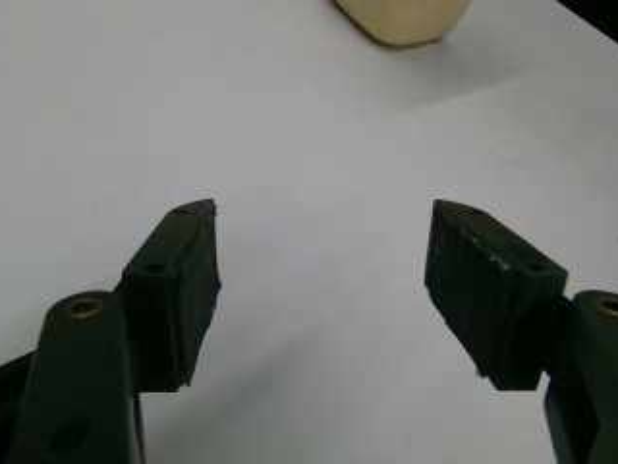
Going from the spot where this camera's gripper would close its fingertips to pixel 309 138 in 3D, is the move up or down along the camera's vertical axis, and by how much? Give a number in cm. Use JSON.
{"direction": "up", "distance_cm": 5.5}

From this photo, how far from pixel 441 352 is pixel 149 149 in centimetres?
14.6

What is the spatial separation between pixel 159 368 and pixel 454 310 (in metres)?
0.064

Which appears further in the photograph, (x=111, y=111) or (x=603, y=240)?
(x=603, y=240)

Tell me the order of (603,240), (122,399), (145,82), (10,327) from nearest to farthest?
(122,399) → (10,327) → (145,82) → (603,240)

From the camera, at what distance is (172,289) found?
0.232 ft

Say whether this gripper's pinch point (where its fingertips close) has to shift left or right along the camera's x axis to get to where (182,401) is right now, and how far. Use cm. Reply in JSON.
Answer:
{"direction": "left", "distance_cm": 4.5}

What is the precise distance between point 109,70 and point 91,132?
4.3cm

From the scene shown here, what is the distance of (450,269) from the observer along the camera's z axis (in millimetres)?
98

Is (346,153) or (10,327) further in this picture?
(346,153)

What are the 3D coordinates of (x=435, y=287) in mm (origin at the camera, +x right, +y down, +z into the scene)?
(32, 14, 106)

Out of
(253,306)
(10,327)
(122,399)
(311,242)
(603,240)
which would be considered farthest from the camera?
(603,240)

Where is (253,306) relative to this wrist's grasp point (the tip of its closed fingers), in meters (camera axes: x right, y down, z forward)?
(-0.026, 0.019, 0.038)

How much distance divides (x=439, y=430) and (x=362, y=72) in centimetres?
20.5

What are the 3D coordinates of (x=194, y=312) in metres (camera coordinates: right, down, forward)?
(-0.023, 0.016, 0.081)

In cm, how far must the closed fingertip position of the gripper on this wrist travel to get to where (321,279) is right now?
5.5

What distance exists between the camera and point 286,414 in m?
0.134

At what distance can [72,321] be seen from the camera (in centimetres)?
6.4

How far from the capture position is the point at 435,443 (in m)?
0.144

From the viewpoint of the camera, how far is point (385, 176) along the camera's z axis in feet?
0.700

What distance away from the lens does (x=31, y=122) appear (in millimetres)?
167

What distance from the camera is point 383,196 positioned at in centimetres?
20.5

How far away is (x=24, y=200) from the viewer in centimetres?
14.7

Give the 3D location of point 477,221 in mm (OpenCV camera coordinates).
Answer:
(38, -2, 95)

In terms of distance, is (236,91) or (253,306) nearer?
(253,306)

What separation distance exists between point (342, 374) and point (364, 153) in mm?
116

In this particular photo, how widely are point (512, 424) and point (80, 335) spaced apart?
0.511 feet
